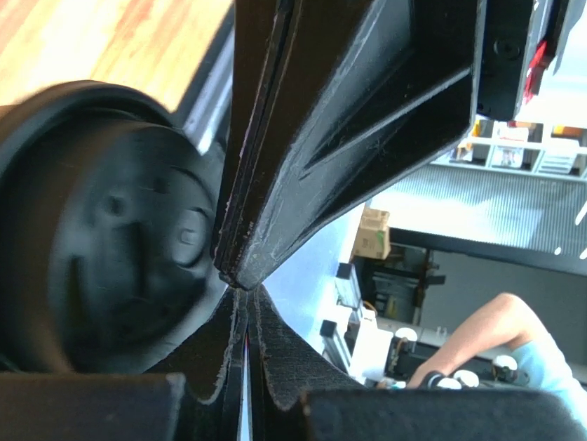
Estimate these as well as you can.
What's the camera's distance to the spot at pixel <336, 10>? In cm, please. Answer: That's 9.1 centimetres.
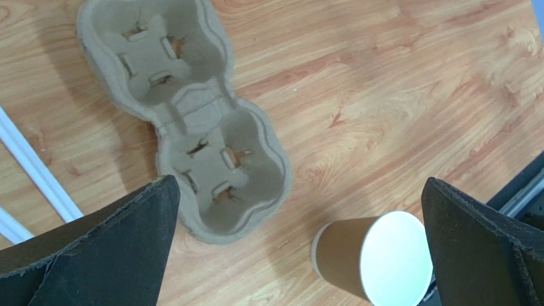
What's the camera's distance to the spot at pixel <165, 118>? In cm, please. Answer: That's 33.1 centimetres.
